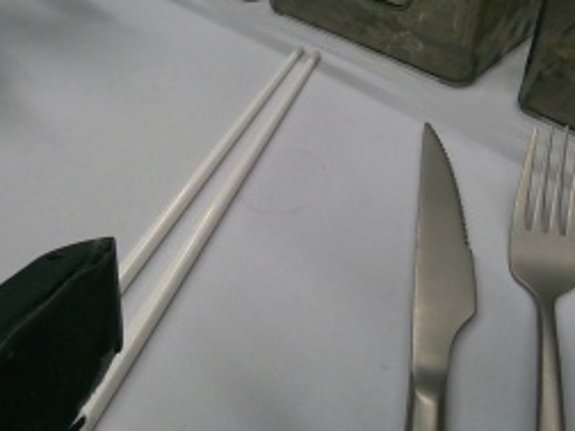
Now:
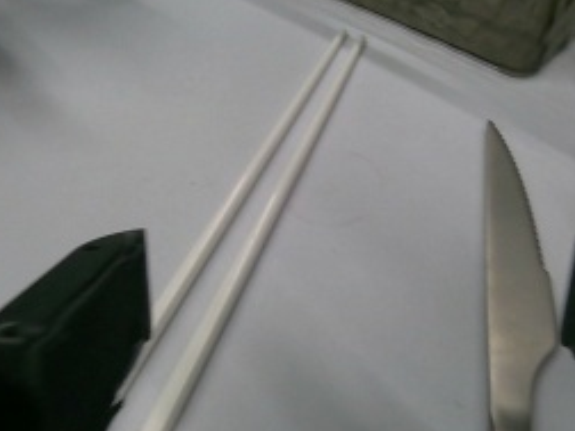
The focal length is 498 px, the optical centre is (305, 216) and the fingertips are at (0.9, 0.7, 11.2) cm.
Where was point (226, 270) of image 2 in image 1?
[175, 253]
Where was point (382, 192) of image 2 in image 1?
[326, 184]
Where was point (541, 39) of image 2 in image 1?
[473, 52]
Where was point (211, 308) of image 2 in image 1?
[158, 287]
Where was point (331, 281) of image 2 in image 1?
[273, 262]
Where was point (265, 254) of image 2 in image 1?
[213, 239]
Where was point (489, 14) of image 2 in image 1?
[427, 31]
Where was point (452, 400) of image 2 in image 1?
[378, 361]
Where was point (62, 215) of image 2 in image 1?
[24, 206]
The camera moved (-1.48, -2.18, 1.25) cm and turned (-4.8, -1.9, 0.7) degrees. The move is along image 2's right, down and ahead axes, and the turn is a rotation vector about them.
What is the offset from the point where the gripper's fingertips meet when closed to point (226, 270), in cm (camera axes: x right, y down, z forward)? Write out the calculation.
Same point in image 1: (175, 253)
Lens distortion: small
Without the rotation = (175, 253) rotated by (4.8, 1.9, -0.7) degrees = (193, 213)
Parallax in y = 213 - 270 = -57 px
Pixels from centre = 213 - 216 = -3 px
Depth = (focal length * move down - pixels from centre * move ahead) / parallax = (498 * (-2.18) - (-3) * 1.25) / (-57) = (-1085.64 - (-3.75)) / (-57) = -1081.89 / (-57) = 19.0 cm
Right of the camera = (x - centre x) * depth / focal length = (226 - 305) * 19.0 / 498 = -3.0 cm
Down from the camera = (y - centre y) * depth / focal length = (270 - 216) * 19.0 / 498 = 2.1 cm
From the fingertips = (right, down, depth) - fingertips = (-3.0, 2.1, 19.0) - (0.9, 0.7, 11.2) = (-3.9, 1.4, 7.8) cm
Would the fingertips close on that exact spot? no
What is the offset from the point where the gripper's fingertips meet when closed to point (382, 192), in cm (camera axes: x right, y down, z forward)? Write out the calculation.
Same point in image 1: (326, 184)
Lens distortion: small
Without the rotation = (326, 184) rotated by (4.8, 1.9, -0.7) degrees = (342, 141)
Parallax in y = 141 - 192 = -51 px
Pixels from centre = 141 - 216 = -75 px
Depth = (focal length * move down - pixels from centre * move ahead) / parallax = (498 * (-2.18) - (-75) * 1.25) / (-51) = (-1085.64 - (-93.75)) / (-51) = -991.89 / (-51) = 19.4 cm
Right of the camera = (x - centre x) * depth / focal length = (382 - 305) * 19.4 / 498 = 3.0 cm
Down from the camera = (y - centre y) * depth / focal length = (192 - 216) * 19.4 / 498 = -0.9 cm
From the fingertips = (right, down, depth) - fingertips = (3.0, -0.9, 19.4) - (0.9, 0.7, 11.2) = (2.1, -1.6, 8.2) cm
Would the fingertips close on that exact spot? no
